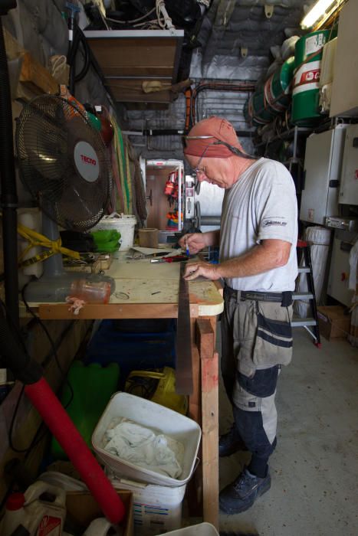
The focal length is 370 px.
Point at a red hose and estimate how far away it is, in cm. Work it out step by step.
Pixel: (75, 449)
Edge pixels: (34, 384), (121, 520)
Size in pixels = sqrt((121 - 34)^2 + (520 - 384)^2) = 161 px
Actual size: about 55.1 cm
Distance = focal length * actual size / size in pixels = 370 * 55.1 / 161 = 126.6 cm
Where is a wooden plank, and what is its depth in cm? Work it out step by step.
Pixel: (210, 420)
Edge pixels: (205, 319), (218, 529)
Size in pixels = sqrt((218 - 205)^2 + (529 - 319)^2) = 210 px
Actual size: about 86.8 cm
Distance = focal length * actual size / size in pixels = 370 * 86.8 / 210 = 152.9 cm
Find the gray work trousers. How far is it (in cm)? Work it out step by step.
Pixel: (254, 365)
Edge pixels: (253, 301), (256, 455)
Size in pixels = sqrt((256 - 253)^2 + (455 - 301)^2) = 154 px
Actual size: about 74.0 cm
Distance = focal length * actual size / size in pixels = 370 * 74.0 / 154 = 177.8 cm
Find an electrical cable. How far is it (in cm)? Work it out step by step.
Pixel: (50, 342)
Edge pixels: (23, 287), (72, 399)
Size in pixels = sqrt((72 - 23)^2 + (399 - 287)^2) = 122 px
Actual size: about 54.4 cm
Distance = focal length * actual size / size in pixels = 370 * 54.4 / 122 = 165.0 cm
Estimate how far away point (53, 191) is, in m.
1.44
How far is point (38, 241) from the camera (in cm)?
153.9
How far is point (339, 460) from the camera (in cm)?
224.9
